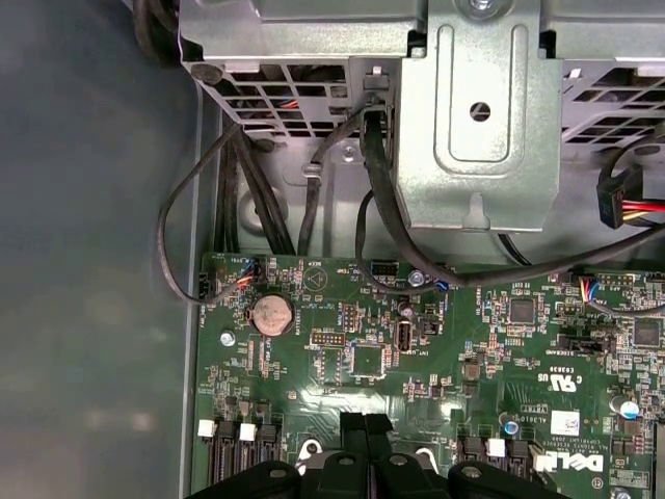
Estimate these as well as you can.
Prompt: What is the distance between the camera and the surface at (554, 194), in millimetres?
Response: It's 121 mm away.

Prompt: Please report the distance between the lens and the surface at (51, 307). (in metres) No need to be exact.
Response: Around 0.12 m.

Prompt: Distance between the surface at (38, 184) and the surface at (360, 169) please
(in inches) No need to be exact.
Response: That's roughly 6 in.

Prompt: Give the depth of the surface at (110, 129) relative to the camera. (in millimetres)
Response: Around 142 mm.

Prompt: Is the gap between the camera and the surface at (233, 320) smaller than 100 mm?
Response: no

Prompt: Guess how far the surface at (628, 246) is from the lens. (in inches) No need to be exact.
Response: Roughly 7 in.

